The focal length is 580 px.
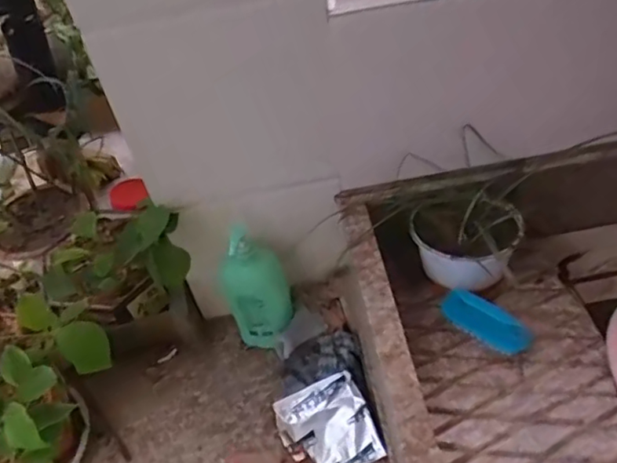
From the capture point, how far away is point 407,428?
660mm

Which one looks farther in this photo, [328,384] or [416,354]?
[328,384]

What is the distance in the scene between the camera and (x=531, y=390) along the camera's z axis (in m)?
0.745

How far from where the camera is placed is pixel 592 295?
95.9cm

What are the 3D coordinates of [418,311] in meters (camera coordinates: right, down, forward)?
(0.159, 0.115, 0.838)

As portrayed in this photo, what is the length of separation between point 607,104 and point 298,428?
76.2 cm

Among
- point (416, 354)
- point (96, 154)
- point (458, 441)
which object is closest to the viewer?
point (458, 441)

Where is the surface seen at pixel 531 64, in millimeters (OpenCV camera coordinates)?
(425, -317, 1104)

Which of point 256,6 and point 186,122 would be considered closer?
point 256,6

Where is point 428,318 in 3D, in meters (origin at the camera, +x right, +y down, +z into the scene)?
(0.170, 0.123, 0.824)

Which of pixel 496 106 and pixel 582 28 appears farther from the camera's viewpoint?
pixel 496 106

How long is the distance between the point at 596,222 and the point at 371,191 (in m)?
0.473

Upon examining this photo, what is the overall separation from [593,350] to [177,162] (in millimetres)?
737

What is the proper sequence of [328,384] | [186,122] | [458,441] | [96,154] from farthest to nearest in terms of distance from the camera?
[96,154] > [186,122] > [328,384] > [458,441]

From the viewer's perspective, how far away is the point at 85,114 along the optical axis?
933 mm

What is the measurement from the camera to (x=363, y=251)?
2.642ft

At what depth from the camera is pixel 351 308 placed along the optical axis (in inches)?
38.47

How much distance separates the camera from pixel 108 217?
1.046 metres

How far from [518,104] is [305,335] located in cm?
67.5

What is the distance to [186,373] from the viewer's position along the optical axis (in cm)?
100.1

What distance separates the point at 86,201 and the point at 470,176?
2.273 feet

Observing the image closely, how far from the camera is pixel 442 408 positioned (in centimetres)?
72.7

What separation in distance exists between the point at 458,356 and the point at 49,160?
79.9 centimetres
